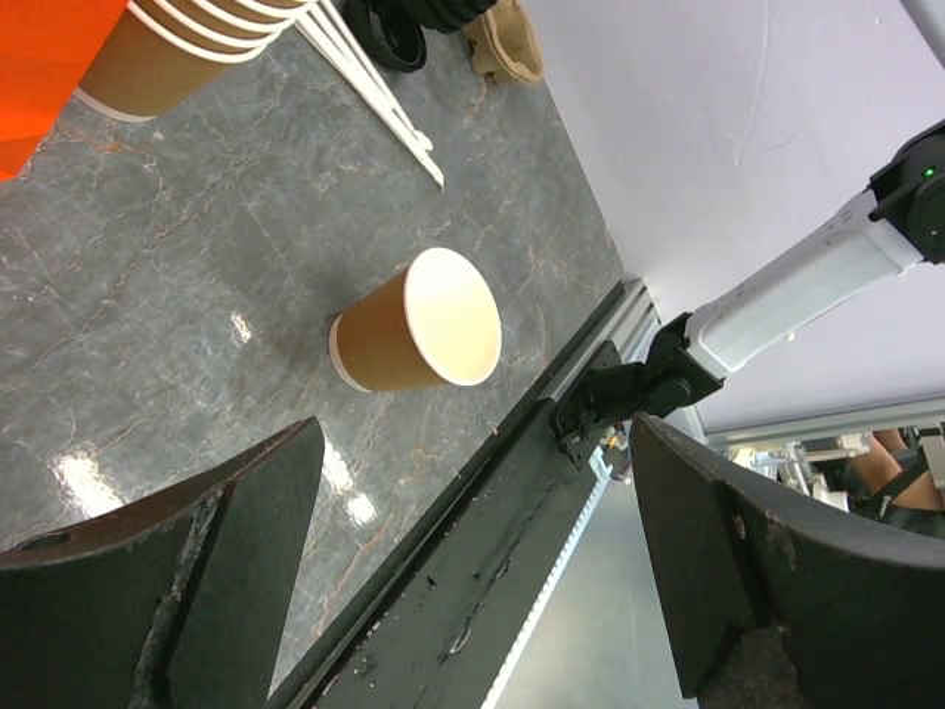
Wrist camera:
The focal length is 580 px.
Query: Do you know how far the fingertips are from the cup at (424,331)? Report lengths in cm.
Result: 19.3 centimeters
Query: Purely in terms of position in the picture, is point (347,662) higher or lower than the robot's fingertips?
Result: lower
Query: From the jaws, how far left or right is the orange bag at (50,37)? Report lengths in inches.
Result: 5.4 inches left
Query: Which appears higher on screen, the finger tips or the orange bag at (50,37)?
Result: the orange bag at (50,37)
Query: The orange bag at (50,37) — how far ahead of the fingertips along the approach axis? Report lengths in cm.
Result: 11.7 centimeters
